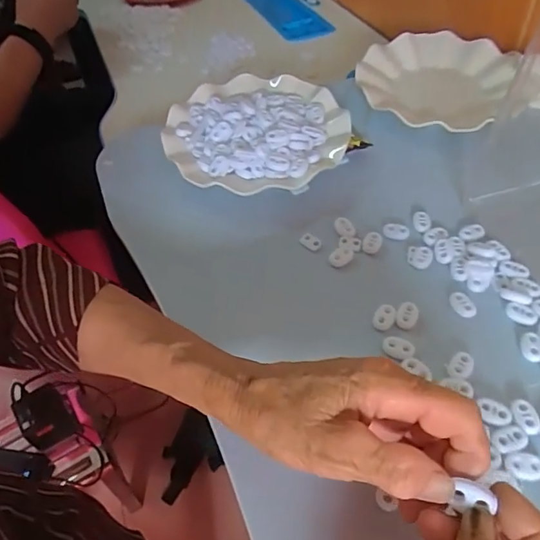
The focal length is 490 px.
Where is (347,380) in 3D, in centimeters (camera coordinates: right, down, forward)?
(3.6, 5.2, 22.8)

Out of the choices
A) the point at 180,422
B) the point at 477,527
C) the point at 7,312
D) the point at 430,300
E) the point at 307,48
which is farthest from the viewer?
the point at 180,422

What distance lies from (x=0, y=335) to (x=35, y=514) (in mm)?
150

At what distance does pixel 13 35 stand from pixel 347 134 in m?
0.59

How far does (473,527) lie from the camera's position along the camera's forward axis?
207 millimetres

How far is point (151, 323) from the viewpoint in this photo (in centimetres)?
30.7

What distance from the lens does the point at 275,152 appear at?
45.8 centimetres

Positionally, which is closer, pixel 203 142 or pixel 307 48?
pixel 203 142

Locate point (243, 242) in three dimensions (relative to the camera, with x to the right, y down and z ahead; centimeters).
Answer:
(-2.4, -2.6, 45.2)

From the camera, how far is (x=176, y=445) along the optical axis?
3.448ft

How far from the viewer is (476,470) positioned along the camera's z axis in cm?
22.2

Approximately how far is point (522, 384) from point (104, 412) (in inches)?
36.43

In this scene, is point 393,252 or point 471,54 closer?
point 393,252

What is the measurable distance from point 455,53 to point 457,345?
0.40 meters

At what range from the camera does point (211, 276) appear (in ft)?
1.70

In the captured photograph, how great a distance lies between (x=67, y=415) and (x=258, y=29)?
0.83 meters

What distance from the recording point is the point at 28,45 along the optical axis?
2.491ft

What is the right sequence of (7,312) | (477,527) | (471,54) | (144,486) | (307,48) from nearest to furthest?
(477,527), (7,312), (471,54), (307,48), (144,486)

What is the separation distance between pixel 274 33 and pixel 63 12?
1.328 ft

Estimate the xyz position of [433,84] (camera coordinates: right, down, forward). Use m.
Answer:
(0.193, -0.219, 0.574)

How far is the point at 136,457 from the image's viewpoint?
1030 millimetres

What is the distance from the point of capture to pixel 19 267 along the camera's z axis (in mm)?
330

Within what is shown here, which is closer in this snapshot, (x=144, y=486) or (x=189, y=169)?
(x=189, y=169)
